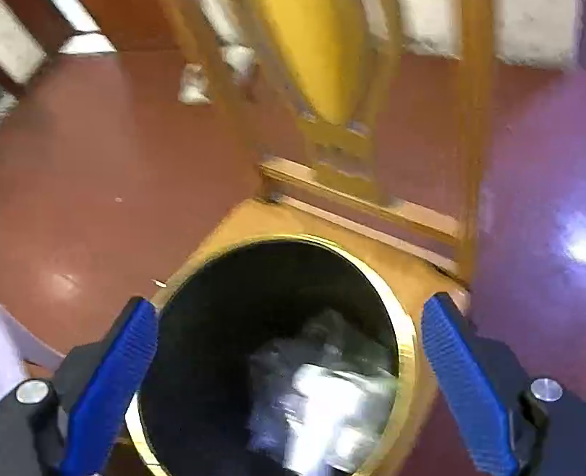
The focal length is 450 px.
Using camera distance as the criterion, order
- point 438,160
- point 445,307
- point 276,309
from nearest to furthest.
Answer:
point 445,307 → point 276,309 → point 438,160

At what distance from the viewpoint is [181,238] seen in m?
1.30

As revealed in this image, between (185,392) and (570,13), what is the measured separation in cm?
122.4

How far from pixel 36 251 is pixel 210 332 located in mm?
1438

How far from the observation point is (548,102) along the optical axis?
41.35 inches

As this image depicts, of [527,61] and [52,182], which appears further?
[52,182]

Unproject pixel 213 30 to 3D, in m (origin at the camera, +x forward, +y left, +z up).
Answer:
(0.514, 0.103, 0.262)

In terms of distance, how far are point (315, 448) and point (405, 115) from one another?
41.26 inches

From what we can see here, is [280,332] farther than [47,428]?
Yes

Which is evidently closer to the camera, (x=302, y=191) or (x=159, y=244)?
(x=302, y=191)

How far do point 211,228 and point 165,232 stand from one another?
0.17 m

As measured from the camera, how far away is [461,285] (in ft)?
1.86

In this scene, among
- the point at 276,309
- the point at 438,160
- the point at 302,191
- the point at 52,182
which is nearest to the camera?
the point at 276,309

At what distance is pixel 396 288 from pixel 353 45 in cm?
33.6

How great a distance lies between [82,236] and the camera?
147.7 centimetres

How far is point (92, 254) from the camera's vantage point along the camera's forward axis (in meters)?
1.42

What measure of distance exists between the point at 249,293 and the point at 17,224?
1.72 m

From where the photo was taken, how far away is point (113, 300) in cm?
128.9

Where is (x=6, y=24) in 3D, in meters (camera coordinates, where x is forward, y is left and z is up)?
(2.104, 1.799, 1.267)

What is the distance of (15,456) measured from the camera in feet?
0.20

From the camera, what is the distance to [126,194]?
149.3 centimetres

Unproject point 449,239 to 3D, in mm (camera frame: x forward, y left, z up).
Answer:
(526, -193, -5)

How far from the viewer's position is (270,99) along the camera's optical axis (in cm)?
144.8
